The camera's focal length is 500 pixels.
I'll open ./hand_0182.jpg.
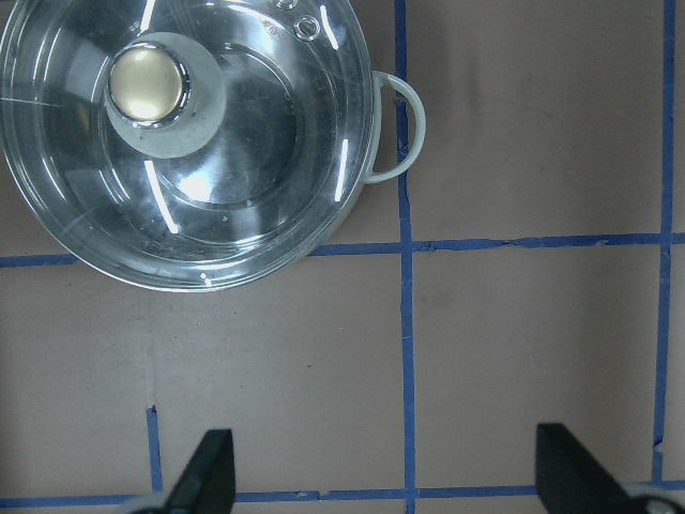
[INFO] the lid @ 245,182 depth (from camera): 401 mm
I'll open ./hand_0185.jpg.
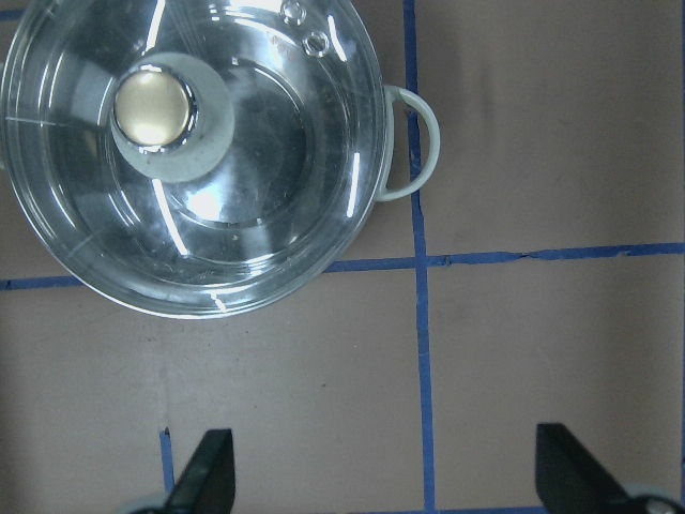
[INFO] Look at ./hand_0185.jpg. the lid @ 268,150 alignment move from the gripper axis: Left: 73 mm, then up: 115 mm
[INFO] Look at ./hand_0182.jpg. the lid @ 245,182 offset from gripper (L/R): Left: 92 mm
